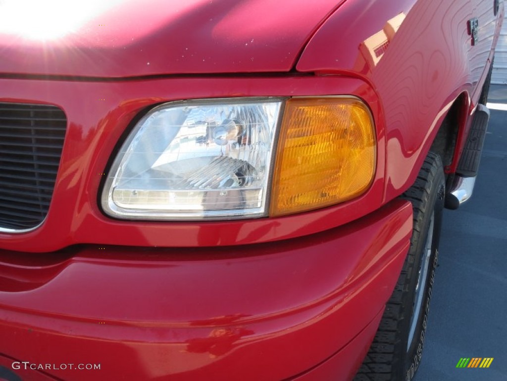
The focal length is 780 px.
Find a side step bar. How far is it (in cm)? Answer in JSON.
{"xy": [469, 161], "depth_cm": 279.3}
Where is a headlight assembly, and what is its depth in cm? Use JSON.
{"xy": [241, 158], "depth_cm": 143.7}
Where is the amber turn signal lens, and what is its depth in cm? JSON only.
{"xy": [322, 154], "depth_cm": 144.6}
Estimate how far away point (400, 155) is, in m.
1.56
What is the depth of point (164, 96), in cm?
138.5
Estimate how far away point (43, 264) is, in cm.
146.9
